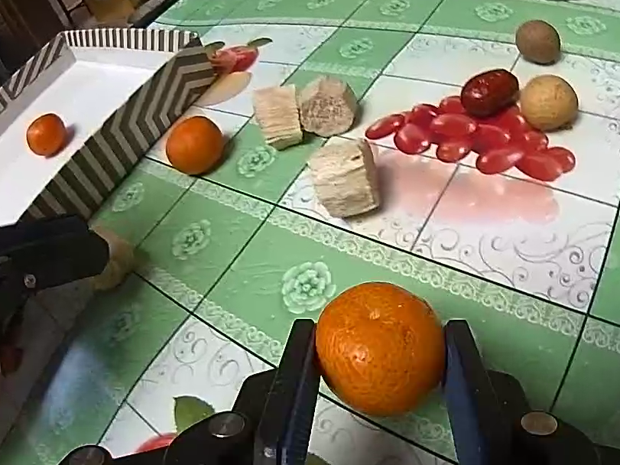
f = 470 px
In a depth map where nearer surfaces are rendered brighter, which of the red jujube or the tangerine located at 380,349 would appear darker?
the red jujube
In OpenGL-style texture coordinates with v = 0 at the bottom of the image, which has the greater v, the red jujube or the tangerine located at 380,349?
the red jujube
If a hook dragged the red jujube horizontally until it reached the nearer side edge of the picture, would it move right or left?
right
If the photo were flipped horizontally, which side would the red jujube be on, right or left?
left
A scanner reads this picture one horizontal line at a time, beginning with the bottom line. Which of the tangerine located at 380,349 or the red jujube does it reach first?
the tangerine
